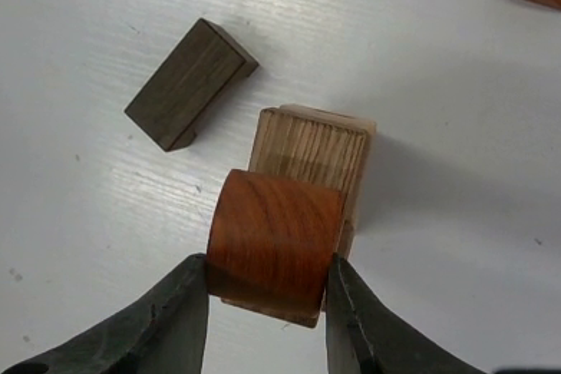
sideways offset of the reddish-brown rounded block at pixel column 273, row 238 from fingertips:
right 2 mm
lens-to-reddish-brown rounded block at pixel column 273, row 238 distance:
143 mm
